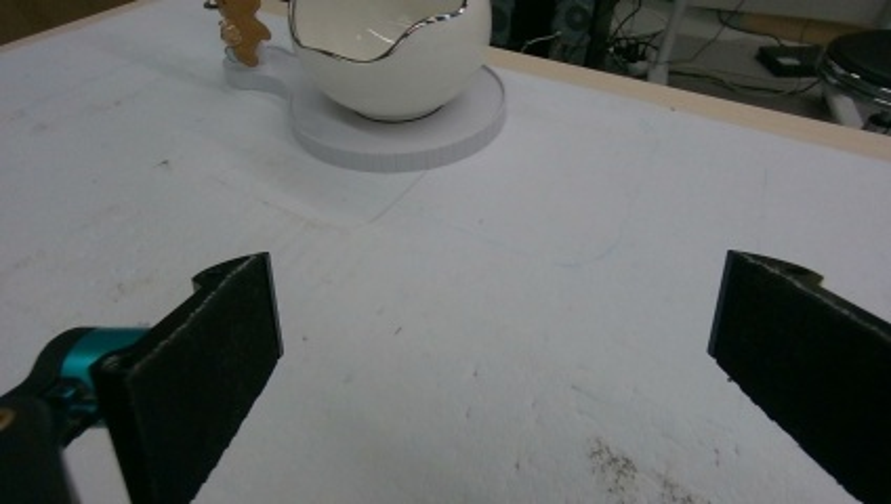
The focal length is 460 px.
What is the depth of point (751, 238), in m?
0.26
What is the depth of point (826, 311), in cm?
6.8
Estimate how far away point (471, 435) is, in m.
0.19
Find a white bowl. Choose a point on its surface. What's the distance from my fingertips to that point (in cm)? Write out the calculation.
Where the fingertips would meet: pixel (481, 278), depth: about 11.2 cm
White bowl: pixel (391, 53), depth: about 26.1 cm
Forward = object depth - fingertip depth = 26.1 - 11.2 = 14.9 cm
Right of the fingertips: about -3.9 cm
Down from the fingertips: about -12.0 cm
Straight-line distance = sqrt(forward^2 + right^2 + down^2) = sqrt(14.9^2 + (-3.9)^2 + (-12.0)^2) = 19.5 cm
